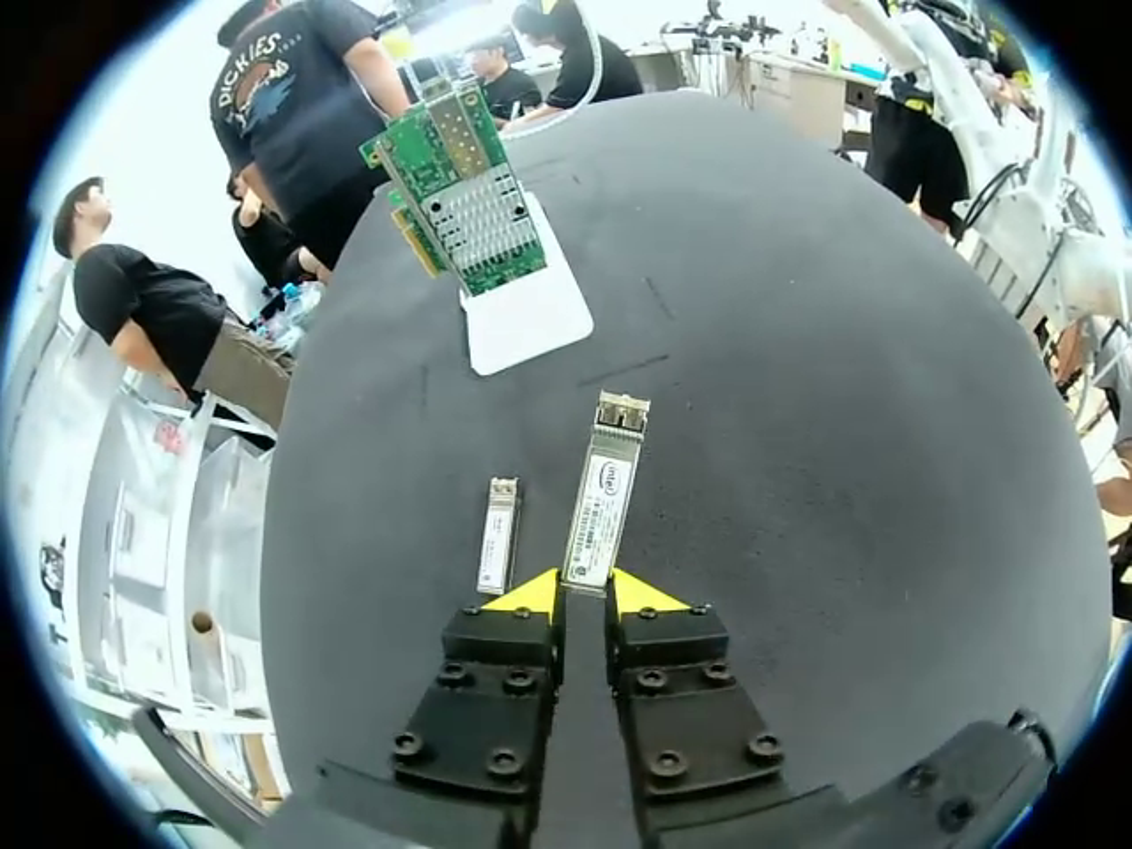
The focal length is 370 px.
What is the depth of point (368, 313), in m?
0.303
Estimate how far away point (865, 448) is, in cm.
14.8
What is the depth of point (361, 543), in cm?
18.9
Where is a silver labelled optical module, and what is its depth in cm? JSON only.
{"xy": [623, 416], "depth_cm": 10.2}
